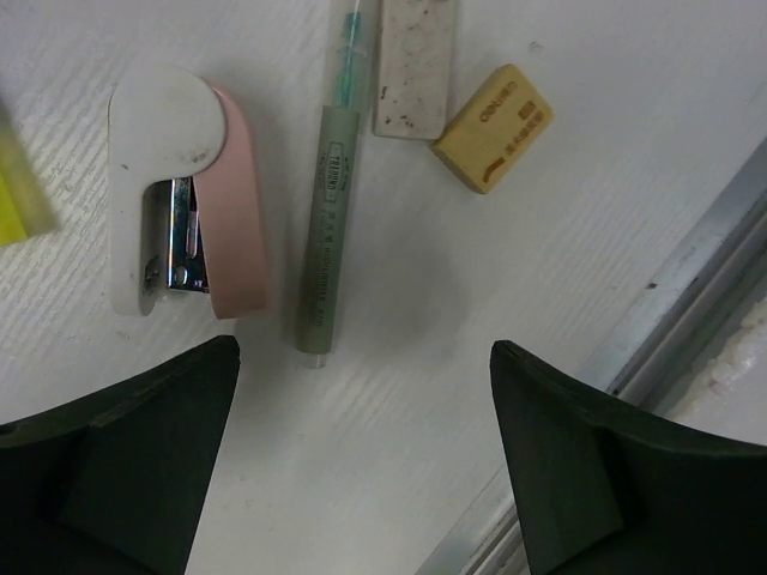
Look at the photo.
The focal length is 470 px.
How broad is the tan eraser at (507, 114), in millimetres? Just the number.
22

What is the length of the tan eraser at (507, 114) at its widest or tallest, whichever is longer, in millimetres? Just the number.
33

